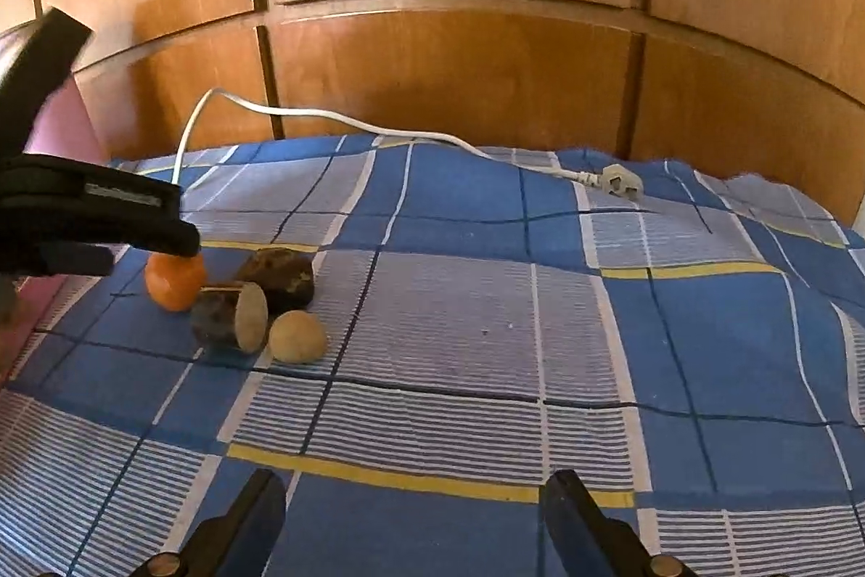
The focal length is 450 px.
Width of the pale round fruit near (x=298, y=337) please. In millimeters, please. No need to be exact.
Answer:
27
How far is the pale round fruit near (x=298, y=337) from the brown fruit near (x=279, y=276)? In millimeters, please. No need to be exact.
Answer:
50
